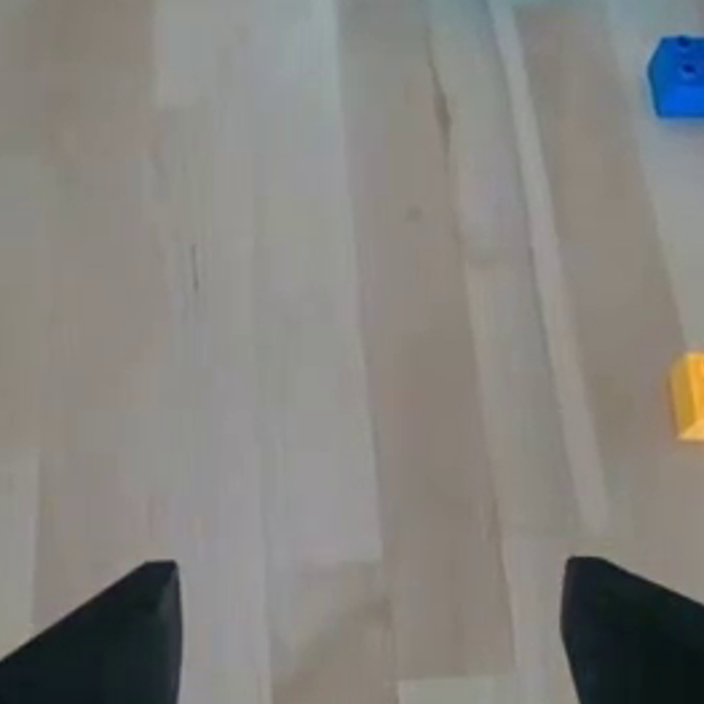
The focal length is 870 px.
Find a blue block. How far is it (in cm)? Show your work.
Pixel: (691, 73)
Opposite edges: (691, 36), (691, 116)
Size in the image = 116 - 36 = 80 px
Actual size ≈ 3.8 cm
Distance from the camera = focal length · actual size / size in the image = 870 · 3.8 / 80 = 41.3 cm
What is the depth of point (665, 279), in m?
0.396
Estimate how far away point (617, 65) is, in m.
0.443
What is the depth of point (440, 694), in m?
0.332
